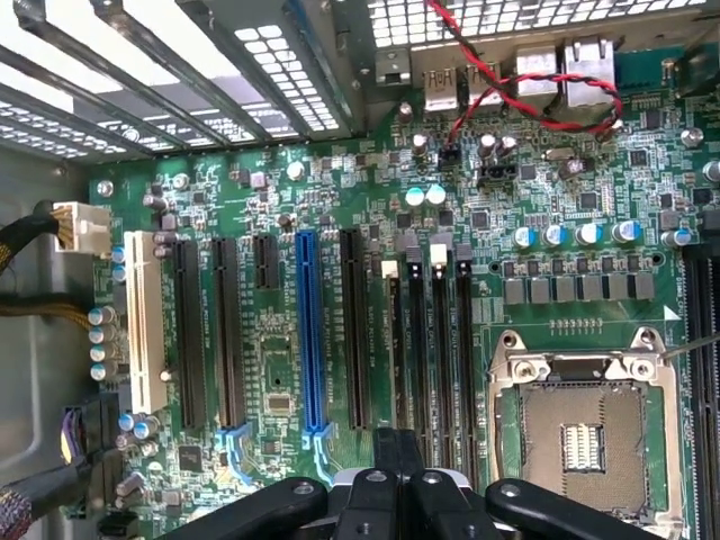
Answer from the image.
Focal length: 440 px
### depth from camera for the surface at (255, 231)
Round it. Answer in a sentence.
The surface at (255, 231) lies at roughly 8 inches from the camera.

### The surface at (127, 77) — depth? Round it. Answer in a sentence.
The camera is separated from the surface at (127, 77) by 5 inches.

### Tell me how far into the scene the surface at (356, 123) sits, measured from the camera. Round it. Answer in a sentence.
The distance from the camera to the surface at (356, 123) is 7 inches.

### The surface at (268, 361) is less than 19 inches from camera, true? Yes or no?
yes

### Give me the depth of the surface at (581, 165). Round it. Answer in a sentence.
In this image, the depth of the surface at (581, 165) is roughly 7 inches.

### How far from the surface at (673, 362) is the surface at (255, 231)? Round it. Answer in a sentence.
The vector from the surface at (255, 231) to the surface at (673, 362) has a length of 8 inches.

